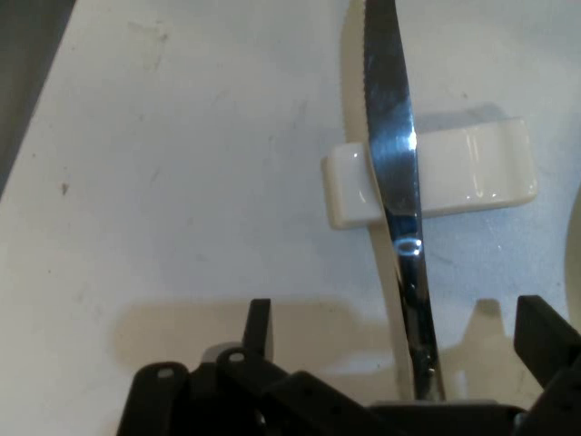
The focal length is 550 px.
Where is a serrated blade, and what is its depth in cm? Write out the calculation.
Location: (388, 102)
Edge pixels: (382, 202), (420, 198)
Apparent span = √((420 - 382)² + (202 - 198)²) = 38 px
Physical span ≈ 1.4 cm
Depth = focal length × physical span / apparent span = 550 × 1.4 / 38 = 20.3 cm
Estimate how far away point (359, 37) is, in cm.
23.5
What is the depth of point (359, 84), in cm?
23.2
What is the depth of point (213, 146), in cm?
23.5
